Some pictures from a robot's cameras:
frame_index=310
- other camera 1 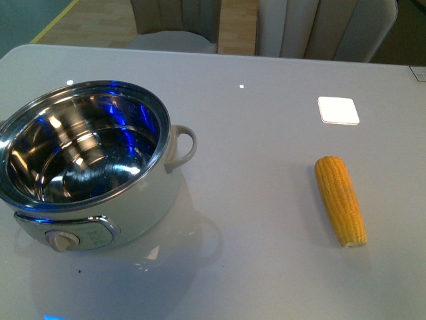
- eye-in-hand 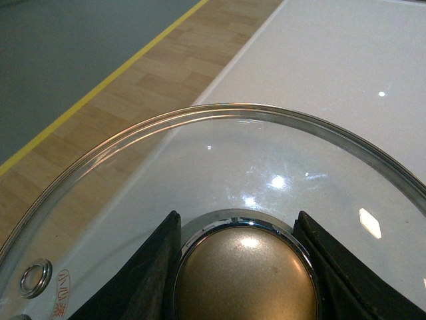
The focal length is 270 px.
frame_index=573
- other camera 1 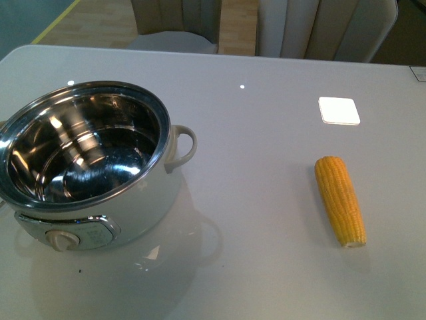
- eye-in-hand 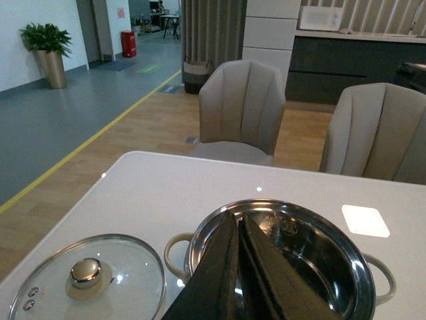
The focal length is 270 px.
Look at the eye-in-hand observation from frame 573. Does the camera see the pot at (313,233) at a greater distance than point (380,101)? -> no
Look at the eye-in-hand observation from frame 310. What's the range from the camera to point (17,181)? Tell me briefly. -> Depth: 1.208m.
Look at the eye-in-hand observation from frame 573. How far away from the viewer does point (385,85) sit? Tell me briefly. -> About 1.140m from the camera.
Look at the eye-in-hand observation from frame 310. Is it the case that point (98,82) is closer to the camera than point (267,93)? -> no
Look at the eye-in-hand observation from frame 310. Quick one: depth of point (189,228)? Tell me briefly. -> The depth is 0.086m.
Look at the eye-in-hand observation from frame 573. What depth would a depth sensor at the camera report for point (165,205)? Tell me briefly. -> Roughly 0.653m.
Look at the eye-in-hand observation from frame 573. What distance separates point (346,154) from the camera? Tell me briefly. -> Close to 1.144m.
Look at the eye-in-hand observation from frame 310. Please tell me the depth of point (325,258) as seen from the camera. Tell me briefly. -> Maybe 0.074m.
